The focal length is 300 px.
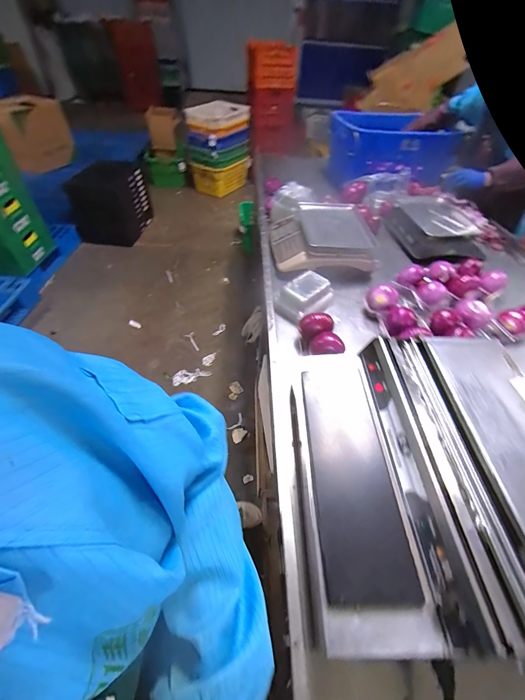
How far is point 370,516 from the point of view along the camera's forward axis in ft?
1.560

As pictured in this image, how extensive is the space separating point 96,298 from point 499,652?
2.184m

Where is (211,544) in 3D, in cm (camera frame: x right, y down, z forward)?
(-4.7, 18.2, 27.8)

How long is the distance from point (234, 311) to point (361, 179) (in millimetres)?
1063

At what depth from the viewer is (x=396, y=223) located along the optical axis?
1206 mm

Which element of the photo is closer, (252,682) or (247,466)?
(252,682)

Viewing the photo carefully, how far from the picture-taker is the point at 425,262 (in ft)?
3.692

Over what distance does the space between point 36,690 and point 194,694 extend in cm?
17.3

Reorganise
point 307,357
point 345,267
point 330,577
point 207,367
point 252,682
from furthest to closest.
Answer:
point 207,367 → point 345,267 → point 307,357 → point 330,577 → point 252,682

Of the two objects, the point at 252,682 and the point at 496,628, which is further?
the point at 496,628

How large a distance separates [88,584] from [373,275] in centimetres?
108.6

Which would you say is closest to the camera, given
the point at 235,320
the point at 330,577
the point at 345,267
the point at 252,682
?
the point at 252,682

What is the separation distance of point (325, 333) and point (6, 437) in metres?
0.687

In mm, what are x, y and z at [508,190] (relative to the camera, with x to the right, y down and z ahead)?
(1019, -661, 1232)

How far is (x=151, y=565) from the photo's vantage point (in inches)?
5.57

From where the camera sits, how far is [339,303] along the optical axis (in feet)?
3.143

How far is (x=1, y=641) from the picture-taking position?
94 mm

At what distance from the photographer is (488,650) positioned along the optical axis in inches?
13.13

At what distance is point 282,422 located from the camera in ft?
2.198

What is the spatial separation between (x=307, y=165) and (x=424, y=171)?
721 millimetres

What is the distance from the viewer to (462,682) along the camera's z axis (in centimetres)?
44.5

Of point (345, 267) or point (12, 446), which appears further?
point (345, 267)

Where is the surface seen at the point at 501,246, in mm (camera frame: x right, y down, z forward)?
(1004, -434, 1252)
